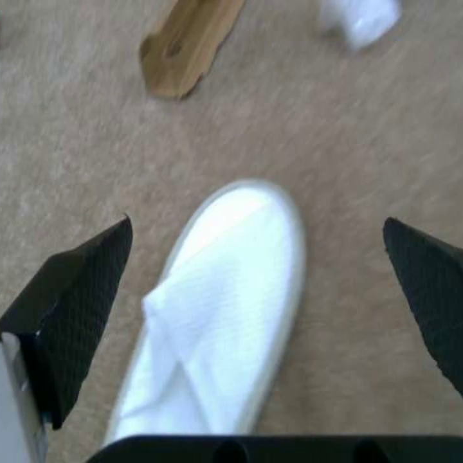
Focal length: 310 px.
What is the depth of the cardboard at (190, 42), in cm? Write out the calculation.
Physical size ≈ 7.6 cm
Opposite edges: (160, 25), (215, 56)
Apparent size = sqrt((215 - 160)^2 + (56 - 25)^2) = 63 px
Distance = focal length * physical size / apparent size = 310 * 7.6 / 63 = 37.4 cm
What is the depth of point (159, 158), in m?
0.354
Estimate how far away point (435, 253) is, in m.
0.096
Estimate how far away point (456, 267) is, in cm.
8.8
